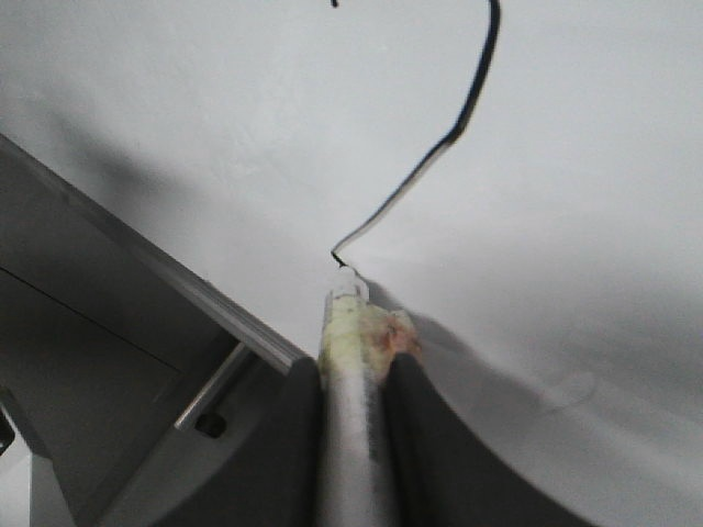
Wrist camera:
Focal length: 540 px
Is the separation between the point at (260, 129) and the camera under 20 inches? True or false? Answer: True.
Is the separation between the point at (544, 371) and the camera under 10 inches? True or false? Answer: True.
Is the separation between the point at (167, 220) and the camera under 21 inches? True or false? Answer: True.
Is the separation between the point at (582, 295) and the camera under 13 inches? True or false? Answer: True.
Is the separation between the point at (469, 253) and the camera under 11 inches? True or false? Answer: True.
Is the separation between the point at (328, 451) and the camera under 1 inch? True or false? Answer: False.
